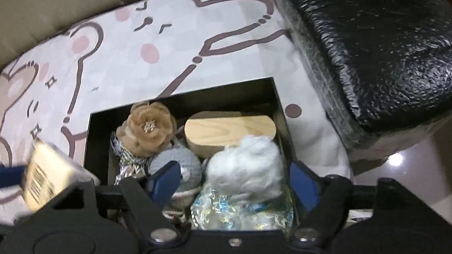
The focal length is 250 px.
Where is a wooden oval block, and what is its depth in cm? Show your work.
Position in the image: (231, 136)
Opposite edges: (186, 140), (268, 116)
Size in pixels = sqrt((268 - 186)^2 + (140 - 116)^2) = 85 px
True size ≈ 8.7 cm
Depth = focal length * true size / size in pixels = 250 * 8.7 / 85 = 25.6 cm
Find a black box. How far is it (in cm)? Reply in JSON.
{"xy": [185, 95], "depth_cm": 24.0}
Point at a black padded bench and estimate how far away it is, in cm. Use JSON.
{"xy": [380, 41], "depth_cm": 21.3}
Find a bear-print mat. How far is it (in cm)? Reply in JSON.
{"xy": [167, 41], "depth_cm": 36.2}
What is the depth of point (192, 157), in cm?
22.8
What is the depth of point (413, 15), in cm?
21.3
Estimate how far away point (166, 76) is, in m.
0.333
